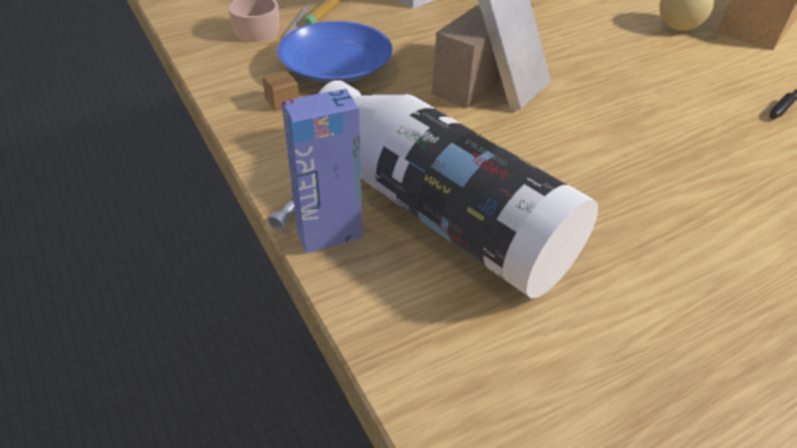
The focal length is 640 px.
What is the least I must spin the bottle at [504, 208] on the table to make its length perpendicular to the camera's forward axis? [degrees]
45 deg

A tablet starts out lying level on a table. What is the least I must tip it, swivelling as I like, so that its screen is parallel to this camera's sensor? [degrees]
46 deg

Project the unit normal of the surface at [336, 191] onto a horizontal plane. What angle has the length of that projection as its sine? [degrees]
90 deg

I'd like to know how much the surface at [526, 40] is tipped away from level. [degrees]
63 deg

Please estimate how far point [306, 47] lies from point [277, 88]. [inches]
3in

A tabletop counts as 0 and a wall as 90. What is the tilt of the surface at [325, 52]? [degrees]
0 deg

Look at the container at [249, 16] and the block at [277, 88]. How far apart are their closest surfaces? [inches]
3in

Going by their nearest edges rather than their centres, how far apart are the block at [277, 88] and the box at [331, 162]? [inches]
5in

